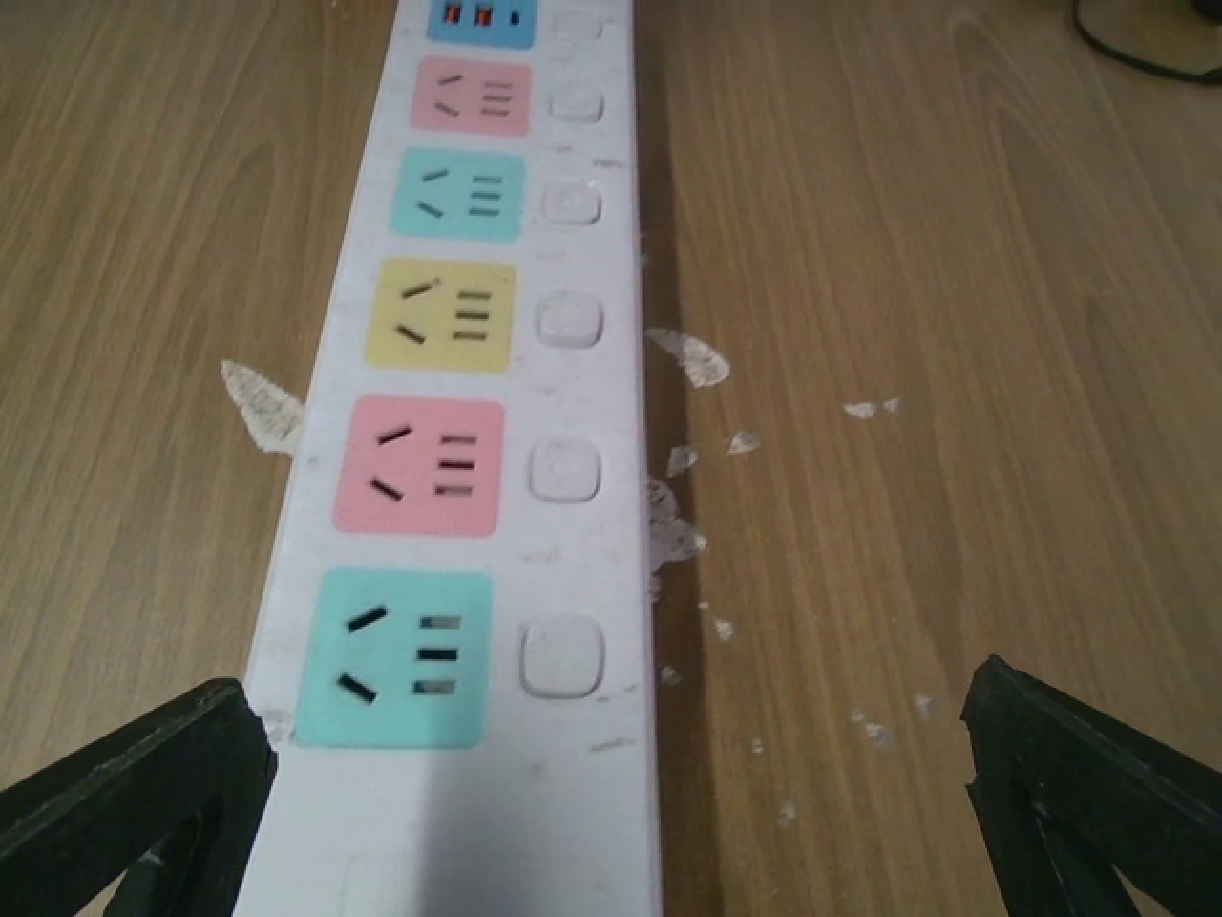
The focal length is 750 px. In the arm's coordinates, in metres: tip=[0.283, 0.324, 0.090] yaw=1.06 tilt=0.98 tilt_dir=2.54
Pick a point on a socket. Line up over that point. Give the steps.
Socket: pixel (396, 667)
Spot straight below the gripper: (586, 768)
Error right in the image ≈ -0.037 m
Error up in the image ≈ 0.017 m
Image right, in the arm's axes = (cos(yaw), sin(yaw)) = (cos(1.06), sin(1.06)) = (0.489, 0.872)
Image up, in the arm's axes = (-sin(yaw), cos(yaw)) = (-0.872, 0.489)
Move = error right × image right + error up × image up = -0.037 × (0.489, 0.872) + 0.017 × (-0.872, 0.489) = (-0.033, -0.024) m
Goal = tip + move = (0.283, 0.324) + (-0.033, -0.024) = (0.250, 0.300) m
Distance to move = √((-0.033)² + (-0.024)²) = 0.041 m
Already lined up (within 0.02 m)? 0.041 ≥ 0.02, so no
